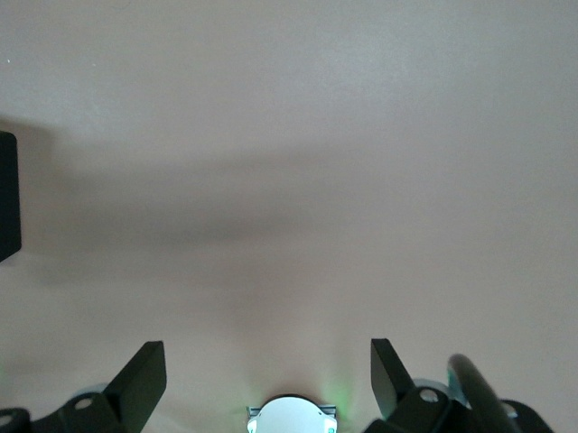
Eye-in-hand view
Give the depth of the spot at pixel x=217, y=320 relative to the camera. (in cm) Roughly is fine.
Approximately 68 cm.
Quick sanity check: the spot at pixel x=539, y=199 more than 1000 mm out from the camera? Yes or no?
no
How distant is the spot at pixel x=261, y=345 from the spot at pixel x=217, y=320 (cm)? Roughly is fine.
About 10 cm.
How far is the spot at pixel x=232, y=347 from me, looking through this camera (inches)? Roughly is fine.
28 in from the camera.
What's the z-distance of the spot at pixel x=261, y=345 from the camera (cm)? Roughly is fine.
Around 69 cm.
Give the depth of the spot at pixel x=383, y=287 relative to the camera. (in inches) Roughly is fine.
About 25 in.
